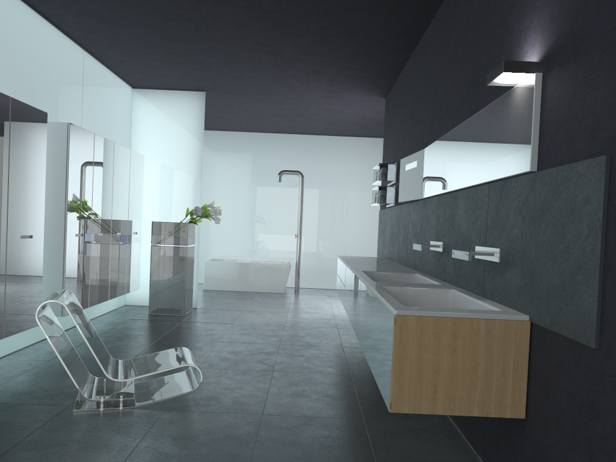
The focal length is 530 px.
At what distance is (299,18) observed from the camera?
5853mm

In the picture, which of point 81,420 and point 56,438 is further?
point 81,420

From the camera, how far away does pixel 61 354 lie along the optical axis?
13.6ft

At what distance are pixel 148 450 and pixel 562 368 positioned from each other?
2.56 meters

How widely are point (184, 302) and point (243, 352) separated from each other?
2.57m

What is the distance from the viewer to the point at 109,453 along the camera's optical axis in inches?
135

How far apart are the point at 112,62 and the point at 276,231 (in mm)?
6205

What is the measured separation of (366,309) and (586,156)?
2.15m

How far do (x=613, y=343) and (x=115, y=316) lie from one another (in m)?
7.43

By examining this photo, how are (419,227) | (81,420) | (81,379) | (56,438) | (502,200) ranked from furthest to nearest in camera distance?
(419,227), (81,379), (81,420), (56,438), (502,200)

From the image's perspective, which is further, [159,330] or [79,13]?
[159,330]

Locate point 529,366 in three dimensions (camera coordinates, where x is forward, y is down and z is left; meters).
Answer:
(2.89, 0.67, -1.20)

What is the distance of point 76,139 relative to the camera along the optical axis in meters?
6.24

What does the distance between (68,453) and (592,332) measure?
3101 millimetres

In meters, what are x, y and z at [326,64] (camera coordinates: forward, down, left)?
(7.44, -2.48, -0.26)

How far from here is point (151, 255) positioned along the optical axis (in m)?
8.52

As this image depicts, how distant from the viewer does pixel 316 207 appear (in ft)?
43.0

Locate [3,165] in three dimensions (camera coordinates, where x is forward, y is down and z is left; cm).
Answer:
(478, -70, 273)

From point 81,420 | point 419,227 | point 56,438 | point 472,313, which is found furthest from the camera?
point 419,227

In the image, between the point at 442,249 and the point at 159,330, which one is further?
the point at 159,330

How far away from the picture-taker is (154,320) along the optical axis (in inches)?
316

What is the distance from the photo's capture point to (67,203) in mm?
6080

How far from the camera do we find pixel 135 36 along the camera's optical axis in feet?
21.8
